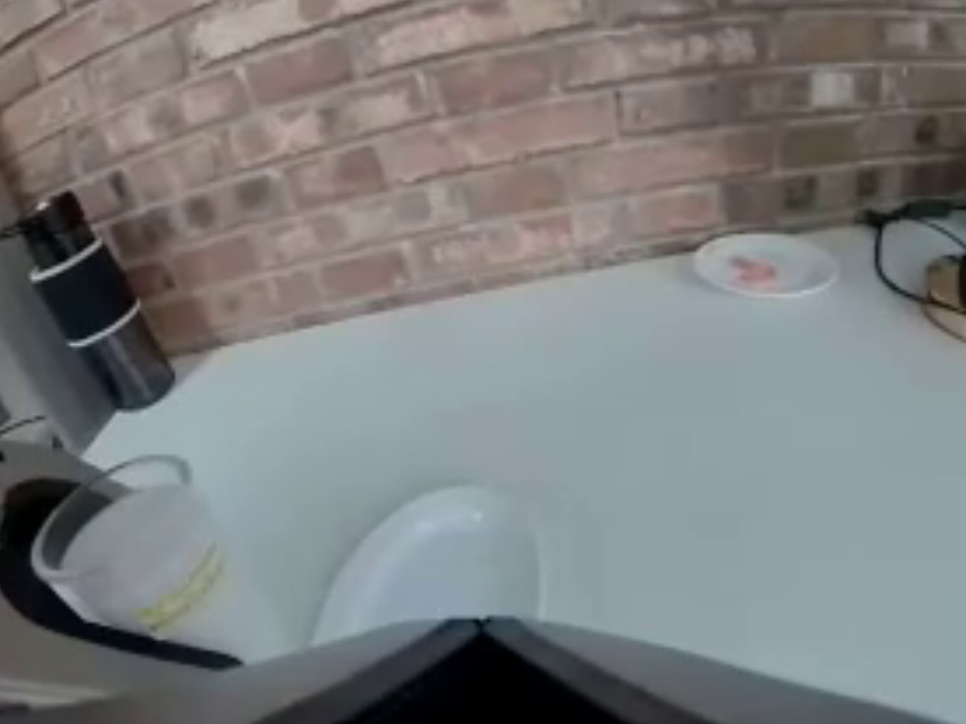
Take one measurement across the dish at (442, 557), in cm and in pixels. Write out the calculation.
Physical size ≈ 12.3 cm
Opposite edges: (340, 569), (542, 546)
Apparent size = √((542 − 340)² + (569 − 546)²) = 203 px
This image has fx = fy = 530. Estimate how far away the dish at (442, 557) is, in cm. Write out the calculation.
Depth = focal length × physical size ÷ apparent size = 530 × 12.3 ÷ 203 = 32.1 cm
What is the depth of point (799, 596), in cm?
24.4
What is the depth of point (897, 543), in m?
0.249
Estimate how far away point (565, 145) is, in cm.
52.3
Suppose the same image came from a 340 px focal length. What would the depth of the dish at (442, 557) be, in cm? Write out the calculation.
Depth = focal length × physical size ÷ apparent size = 340 × 12.3 ÷ 203 = 20.6 cm
